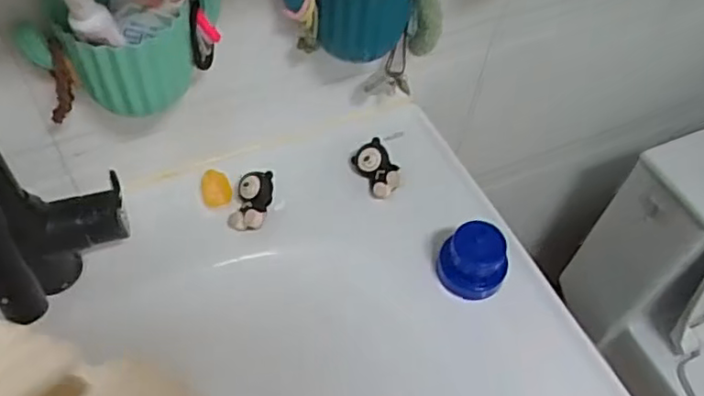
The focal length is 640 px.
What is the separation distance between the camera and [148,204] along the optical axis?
62.3cm

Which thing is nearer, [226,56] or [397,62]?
[226,56]

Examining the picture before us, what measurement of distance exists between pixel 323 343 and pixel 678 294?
0.651 meters

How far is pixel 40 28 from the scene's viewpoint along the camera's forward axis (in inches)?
17.10

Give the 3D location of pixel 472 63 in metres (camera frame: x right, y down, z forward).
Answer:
(0.135, -0.150, 0.713)

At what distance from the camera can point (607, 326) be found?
1.133 meters

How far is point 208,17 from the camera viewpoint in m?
0.479

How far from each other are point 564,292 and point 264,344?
71.6 centimetres

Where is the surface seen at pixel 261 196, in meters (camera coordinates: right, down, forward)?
(-0.085, -0.001, 0.598)

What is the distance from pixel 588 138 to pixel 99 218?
74.2 centimetres

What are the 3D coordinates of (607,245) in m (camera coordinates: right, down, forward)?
(0.422, 0.078, 1.053)

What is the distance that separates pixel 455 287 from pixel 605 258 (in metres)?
0.593

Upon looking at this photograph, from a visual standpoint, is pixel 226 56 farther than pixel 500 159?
No

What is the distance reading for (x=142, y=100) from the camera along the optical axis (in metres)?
0.465

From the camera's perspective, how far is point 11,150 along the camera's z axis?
1.783ft

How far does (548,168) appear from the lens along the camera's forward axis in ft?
3.344

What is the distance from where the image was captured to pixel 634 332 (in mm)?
1099

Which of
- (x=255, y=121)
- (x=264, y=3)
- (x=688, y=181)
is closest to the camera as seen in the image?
(x=264, y=3)

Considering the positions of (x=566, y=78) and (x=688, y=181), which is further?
(x=688, y=181)

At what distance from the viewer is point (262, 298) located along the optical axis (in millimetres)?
660

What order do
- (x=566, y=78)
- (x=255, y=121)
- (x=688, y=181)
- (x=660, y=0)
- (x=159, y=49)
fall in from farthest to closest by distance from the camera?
(x=688, y=181), (x=566, y=78), (x=660, y=0), (x=255, y=121), (x=159, y=49)

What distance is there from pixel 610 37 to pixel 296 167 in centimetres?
51.5
